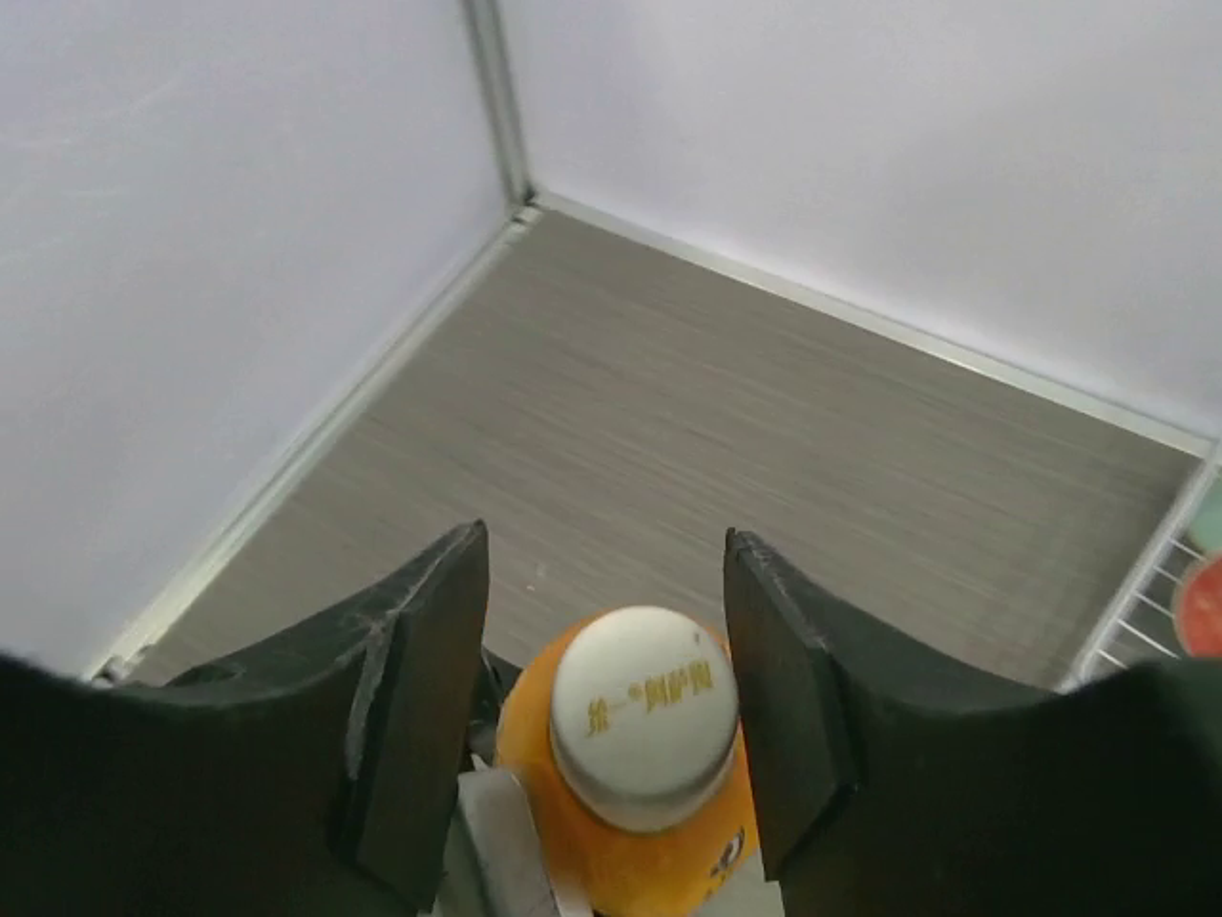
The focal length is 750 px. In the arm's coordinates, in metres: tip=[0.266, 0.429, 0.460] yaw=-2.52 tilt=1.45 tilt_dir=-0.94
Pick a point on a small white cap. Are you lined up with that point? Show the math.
Small white cap: pixel (642, 688)
Going straight down, the gripper lands at: (663, 830)
Error right in the picture ≈ 0.009 m, after correcting for the viewing angle (in raw pixels, the point is left of the landing spot)
Error up in the picture ≈ -0.034 m, after correcting for the viewing angle (in raw pixels, the point is above the landing spot)
Picture right, in the arm's axes = (cos(yaw), sin(yaw)) = (cos(-2.52), sin(-2.52)) = (-0.813, -0.582)
Picture up, in the arm's axes = (-sin(yaw), cos(yaw)) = (0.582, -0.813)
Move = error right × picture right + error up × picture up = 0.009 × (-0.813, -0.582) + (-0.034) × (0.582, -0.813) = (-0.027, 0.022) m
Goal = tip + move = (0.266, 0.429) + (-0.027, 0.022) = (0.239, 0.451) m
Distance to move = √((-0.027)² + 0.022²) = 0.035 m
Lined up (within 0.02 m)? 0.035 ≥ 0.02, so no
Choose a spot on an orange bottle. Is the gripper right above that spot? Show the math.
Orange bottle: pixel (617, 734)
Going straight down, the gripper lands at: (663, 830)
Error right in the picture ≈ 0.004 m
Error up in the picture ≈ -0.040 m, after correcting for the viewing angle (in raw pixels, the point is above the landing spot)
Picture right, in the arm's axes = (cos(yaw), sin(yaw)) = (cos(-2.52), sin(-2.52)) = (-0.813, -0.582)
Picture up, in the arm's axes = (-sin(yaw), cos(yaw)) = (0.582, -0.813)
Move = error right × picture right + error up × picture up = 0.004 × (-0.813, -0.582) + (-0.040) × (0.582, -0.813) = (-0.027, 0.030) m
Goal = tip + move = (0.266, 0.429) + (-0.027, 0.030) = (0.239, 0.459) m
Distance to move = √((-0.027)² + 0.030²) = 0.040 m
Lined up (within 0.02 m)? 0.040 ≥ 0.02, so no
